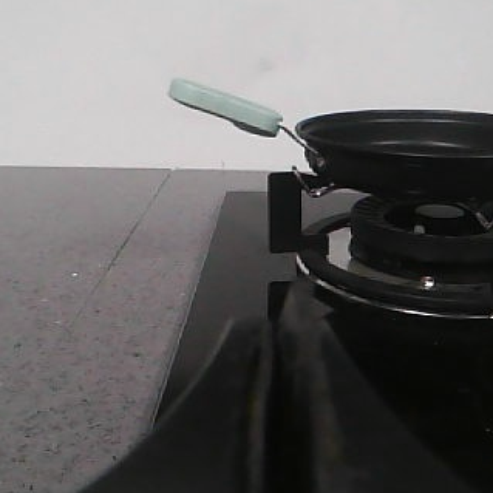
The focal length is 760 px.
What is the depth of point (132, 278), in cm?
46.4
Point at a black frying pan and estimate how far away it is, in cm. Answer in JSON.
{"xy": [447, 163], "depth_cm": 37.5}
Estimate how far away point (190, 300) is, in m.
0.428
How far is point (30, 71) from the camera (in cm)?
71.6
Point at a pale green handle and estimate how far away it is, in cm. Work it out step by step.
Pixel: (255, 118)
Edge pixels: (171, 86), (279, 128)
Size in pixels = √((279 - 171)² + (128 - 86)²) = 116 px
Actual size ≈ 6.3 cm
Depth = focal length × actual size / size in pixels = 760 × 6.3 / 116 = 41.3 cm
